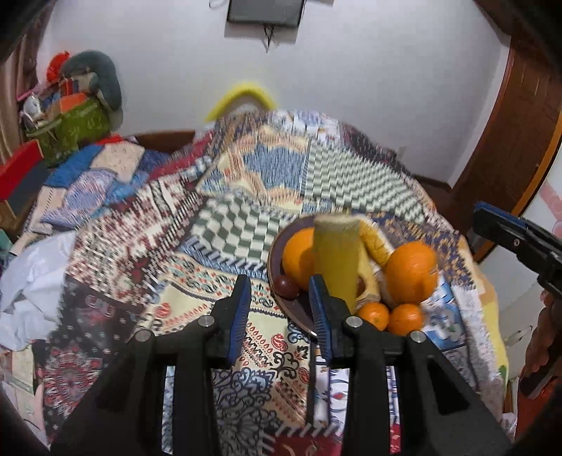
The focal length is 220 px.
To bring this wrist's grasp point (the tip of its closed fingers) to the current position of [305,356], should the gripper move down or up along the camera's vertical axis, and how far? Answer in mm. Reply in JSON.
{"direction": "down", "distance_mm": 83}

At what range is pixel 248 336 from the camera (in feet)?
0.562

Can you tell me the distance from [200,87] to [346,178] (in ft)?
3.786

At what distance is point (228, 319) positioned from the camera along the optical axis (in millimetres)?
80

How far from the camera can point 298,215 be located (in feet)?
1.034

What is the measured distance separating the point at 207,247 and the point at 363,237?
180mm

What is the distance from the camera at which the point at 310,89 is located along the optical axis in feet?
3.734

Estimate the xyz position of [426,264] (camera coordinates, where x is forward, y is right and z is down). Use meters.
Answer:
(0.166, 0.135, 0.036)

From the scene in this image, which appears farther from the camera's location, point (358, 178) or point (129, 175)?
point (129, 175)

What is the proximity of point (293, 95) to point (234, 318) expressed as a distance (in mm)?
1376

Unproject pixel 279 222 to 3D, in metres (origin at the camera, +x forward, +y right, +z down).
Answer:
(0.294, -0.003, -0.005)

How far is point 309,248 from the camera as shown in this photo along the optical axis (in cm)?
19.8

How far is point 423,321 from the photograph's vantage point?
16.0 cm

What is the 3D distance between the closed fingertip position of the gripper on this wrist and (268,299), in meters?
0.083

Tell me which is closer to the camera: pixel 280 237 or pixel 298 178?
pixel 280 237

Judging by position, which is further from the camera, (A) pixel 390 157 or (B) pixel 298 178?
(A) pixel 390 157

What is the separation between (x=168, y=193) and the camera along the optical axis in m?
0.277

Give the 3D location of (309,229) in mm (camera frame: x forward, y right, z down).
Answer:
(218, 28, 4)

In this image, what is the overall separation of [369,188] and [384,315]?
29.1 cm

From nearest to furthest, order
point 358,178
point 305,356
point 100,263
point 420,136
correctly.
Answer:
1. point 305,356
2. point 100,263
3. point 358,178
4. point 420,136

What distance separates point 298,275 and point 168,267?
0.409 feet

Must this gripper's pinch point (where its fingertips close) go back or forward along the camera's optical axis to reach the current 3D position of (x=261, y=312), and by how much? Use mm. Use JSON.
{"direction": "forward", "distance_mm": 58}

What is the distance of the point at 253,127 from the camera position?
0.460 meters

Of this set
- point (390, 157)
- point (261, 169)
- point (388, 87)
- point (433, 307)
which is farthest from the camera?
point (388, 87)

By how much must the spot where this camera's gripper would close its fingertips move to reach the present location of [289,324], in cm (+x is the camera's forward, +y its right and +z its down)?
(5.7, 0.8, 5.8)

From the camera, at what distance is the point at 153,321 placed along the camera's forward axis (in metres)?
0.147

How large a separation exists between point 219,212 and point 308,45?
1.245 m
